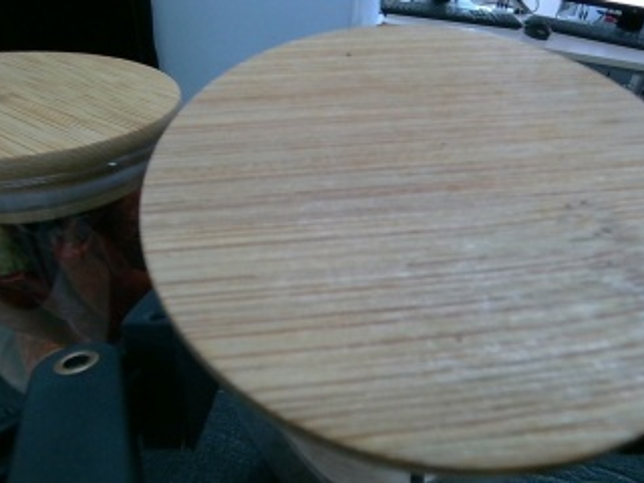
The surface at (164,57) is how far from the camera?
5.5ft from the camera.
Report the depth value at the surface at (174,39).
Maybe 5.3ft.
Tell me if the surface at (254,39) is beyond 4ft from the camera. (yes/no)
yes
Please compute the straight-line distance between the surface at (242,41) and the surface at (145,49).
Somewhere around 1.1ft.
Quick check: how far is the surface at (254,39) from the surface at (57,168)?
5.6ft
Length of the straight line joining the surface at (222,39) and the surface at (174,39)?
I'd say 0.6ft.
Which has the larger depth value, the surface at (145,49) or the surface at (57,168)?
The surface at (145,49) is further.
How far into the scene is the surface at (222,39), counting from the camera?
I'd estimate 5.3ft.
